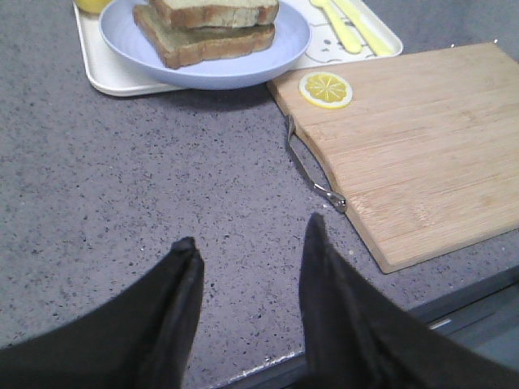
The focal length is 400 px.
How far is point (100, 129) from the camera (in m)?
0.369
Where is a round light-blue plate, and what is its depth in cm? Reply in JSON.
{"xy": [278, 56], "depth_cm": 45.1}
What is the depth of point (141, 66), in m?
0.361
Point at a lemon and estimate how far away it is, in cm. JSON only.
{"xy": [323, 88], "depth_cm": 41.7}
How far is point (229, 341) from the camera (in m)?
0.262
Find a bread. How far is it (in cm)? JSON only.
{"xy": [190, 14], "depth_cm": 37.2}
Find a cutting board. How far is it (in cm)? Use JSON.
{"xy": [420, 153], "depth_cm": 37.7}
